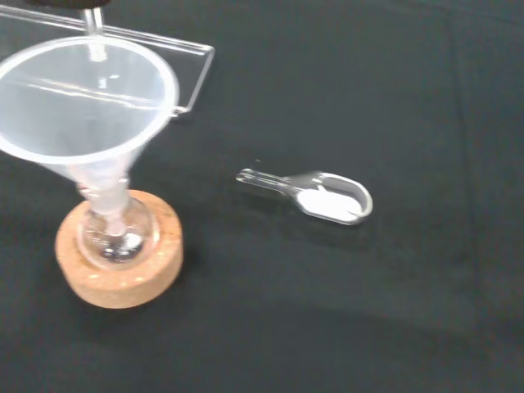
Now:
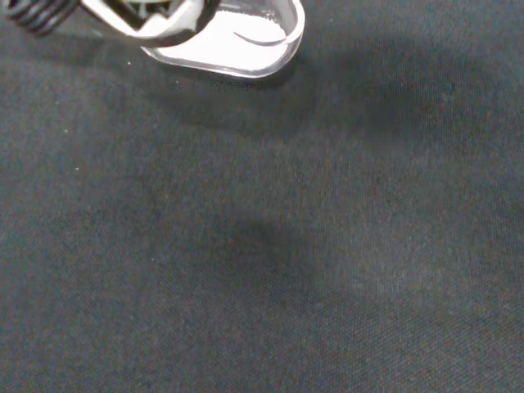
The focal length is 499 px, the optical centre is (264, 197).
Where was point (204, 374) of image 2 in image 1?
[340, 343]
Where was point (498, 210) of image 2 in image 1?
[447, 289]
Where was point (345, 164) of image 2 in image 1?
[386, 265]
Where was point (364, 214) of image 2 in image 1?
[395, 287]
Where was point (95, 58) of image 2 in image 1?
[276, 210]
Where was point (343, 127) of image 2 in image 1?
[385, 249]
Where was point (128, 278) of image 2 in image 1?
[306, 306]
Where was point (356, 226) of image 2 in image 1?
[392, 292]
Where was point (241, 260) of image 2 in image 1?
[349, 302]
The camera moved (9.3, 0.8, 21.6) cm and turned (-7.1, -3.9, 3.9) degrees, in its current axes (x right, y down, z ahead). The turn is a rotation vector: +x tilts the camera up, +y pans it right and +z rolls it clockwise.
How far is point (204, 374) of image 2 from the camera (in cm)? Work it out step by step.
In image 1: (340, 343)
Lens distortion: small
Corrected for the turn = (340, 343) rotated by (7.1, 3.9, -3.9) degrees = (380, 273)
Disparity in x = 380 − 204 = 176 px
Pixels from centre = 380 − 264 = 116 px
Depth = (focal length × move right − pixels from centre × move ahead) ÷ disparity = (499 × 9.3 − 116 × 21.6) ÷ 176 = (4640.7 − 2505.6) ÷ 176 = 2135.1 ÷ 176 = 12.1 cm
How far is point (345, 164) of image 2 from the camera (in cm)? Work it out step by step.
In image 1: (386, 265)
Lens distortion: small
Corrected for the turn = (386, 265) rotated by (7.1, 3.9, -3.9) degrees = (424, 194)
Disparity in x = 424 − 345 = 79 px
Pixels from centre = 424 − 264 = 160 px
Depth = (focal length × move right − pixels from centre × move ahead) ÷ disparity = (499 × 9.3 − 160 × 21.6) ÷ 79 = (4640.7 − 3456) ÷ 79 = 1184.7 ÷ 79 = 15.0 cm
